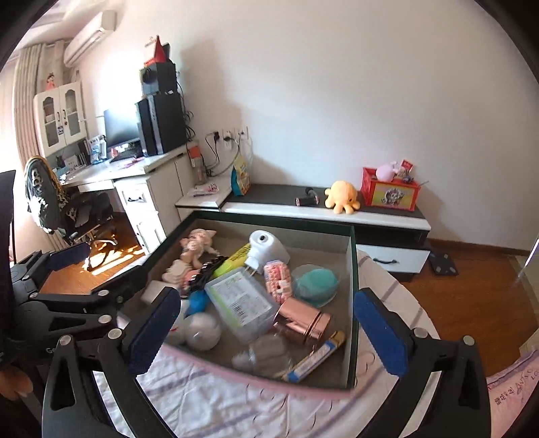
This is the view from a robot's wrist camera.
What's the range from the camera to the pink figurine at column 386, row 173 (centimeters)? 99.1
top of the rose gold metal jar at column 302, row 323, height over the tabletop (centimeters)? 4.6
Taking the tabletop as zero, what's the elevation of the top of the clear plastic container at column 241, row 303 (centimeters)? 3.4
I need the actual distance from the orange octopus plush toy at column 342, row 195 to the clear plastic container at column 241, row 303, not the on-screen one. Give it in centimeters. 92.3
